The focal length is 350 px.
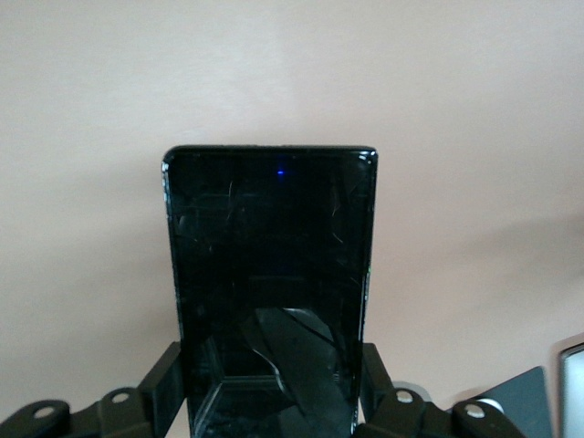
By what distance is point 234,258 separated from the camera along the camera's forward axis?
122 mm

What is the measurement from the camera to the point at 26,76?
0.260 meters

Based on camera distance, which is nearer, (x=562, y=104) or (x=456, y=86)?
(x=456, y=86)

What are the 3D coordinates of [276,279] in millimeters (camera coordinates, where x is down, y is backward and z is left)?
(20, -124, 6)

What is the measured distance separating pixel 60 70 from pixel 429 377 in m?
0.489

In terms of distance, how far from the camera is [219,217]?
0.388 feet

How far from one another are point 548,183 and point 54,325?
520 mm

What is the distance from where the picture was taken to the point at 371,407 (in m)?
0.123

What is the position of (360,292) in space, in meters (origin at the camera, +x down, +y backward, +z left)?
(0.025, -0.125, -0.023)

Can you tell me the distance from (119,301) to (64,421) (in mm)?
239

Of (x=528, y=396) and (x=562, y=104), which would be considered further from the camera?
(x=528, y=396)

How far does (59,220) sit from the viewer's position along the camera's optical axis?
0.295 metres

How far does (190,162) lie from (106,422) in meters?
0.080

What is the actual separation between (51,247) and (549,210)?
506 millimetres

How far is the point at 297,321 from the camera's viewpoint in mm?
128

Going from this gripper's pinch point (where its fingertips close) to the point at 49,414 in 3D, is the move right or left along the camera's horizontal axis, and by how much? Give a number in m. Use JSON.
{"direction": "left", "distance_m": 0.061}

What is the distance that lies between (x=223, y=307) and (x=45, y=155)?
0.244 meters

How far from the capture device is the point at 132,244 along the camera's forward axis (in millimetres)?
313

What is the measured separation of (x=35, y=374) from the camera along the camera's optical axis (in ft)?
1.084

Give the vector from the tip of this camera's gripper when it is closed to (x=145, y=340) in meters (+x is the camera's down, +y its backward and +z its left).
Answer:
(0.053, -0.178, 0.135)

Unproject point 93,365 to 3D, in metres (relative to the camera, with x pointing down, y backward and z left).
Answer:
(0.138, -0.339, 0.195)

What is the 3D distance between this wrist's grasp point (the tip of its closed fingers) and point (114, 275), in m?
0.217

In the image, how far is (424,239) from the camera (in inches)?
14.69

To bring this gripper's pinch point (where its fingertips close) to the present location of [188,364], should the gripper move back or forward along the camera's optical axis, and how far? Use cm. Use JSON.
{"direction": "back", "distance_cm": 3.1}

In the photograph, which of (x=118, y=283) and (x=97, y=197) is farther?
(x=118, y=283)

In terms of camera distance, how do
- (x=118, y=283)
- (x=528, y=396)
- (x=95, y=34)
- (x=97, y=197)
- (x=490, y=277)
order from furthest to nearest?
(x=528, y=396) → (x=490, y=277) → (x=118, y=283) → (x=97, y=197) → (x=95, y=34)

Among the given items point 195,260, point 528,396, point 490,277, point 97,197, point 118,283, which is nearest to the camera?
point 195,260
